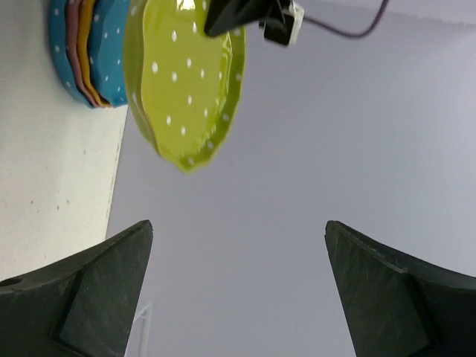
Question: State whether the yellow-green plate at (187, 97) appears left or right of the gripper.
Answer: left

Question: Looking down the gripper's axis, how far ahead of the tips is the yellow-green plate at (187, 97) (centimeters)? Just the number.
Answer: 16.9

